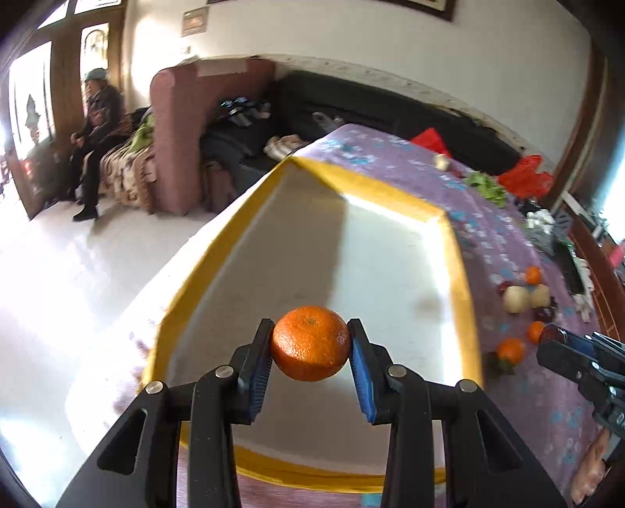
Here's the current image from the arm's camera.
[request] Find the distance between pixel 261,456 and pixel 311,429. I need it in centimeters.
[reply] 4.0 centimeters
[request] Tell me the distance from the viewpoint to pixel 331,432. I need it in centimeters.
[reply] 13.7 centimeters
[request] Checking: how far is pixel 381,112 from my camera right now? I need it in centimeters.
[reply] 122.6 centimeters
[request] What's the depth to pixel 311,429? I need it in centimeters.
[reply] 13.6 centimeters
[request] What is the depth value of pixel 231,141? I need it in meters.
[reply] 1.055 meters
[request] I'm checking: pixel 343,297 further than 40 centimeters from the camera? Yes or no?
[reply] no
